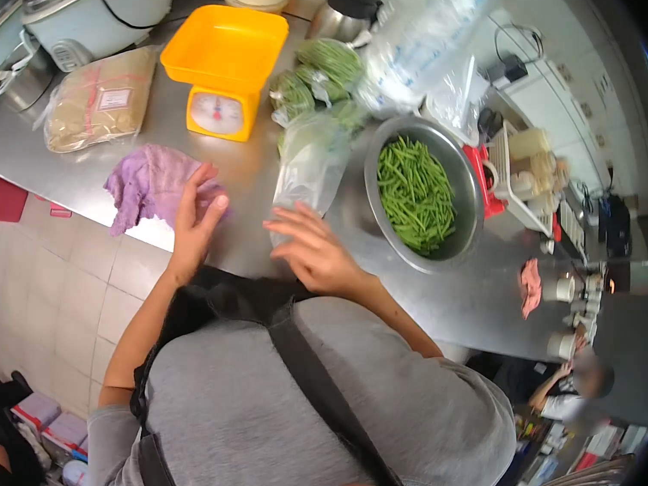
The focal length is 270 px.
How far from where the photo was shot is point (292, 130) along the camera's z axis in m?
0.360

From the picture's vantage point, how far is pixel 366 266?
1.692 feet

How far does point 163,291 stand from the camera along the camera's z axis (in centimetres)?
30.0

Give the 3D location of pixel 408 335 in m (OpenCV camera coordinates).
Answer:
(0.126, 0.133, 0.357)

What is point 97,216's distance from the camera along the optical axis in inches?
13.91

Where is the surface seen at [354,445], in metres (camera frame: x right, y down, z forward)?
(0.025, 0.132, 0.136)

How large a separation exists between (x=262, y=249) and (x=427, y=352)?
320 millimetres

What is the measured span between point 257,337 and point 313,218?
0.590 feet

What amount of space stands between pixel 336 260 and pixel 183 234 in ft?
0.659

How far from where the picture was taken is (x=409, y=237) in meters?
0.489

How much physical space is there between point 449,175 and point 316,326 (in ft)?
1.607

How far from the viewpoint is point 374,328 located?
24.2 cm

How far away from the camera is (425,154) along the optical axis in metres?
0.507

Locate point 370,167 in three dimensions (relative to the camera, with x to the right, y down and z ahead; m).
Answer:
(0.077, -0.121, 0.413)

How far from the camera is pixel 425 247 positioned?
512 mm

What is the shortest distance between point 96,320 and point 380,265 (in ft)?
4.371

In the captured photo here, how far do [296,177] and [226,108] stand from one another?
0.170 m

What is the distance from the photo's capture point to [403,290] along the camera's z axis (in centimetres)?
53.5
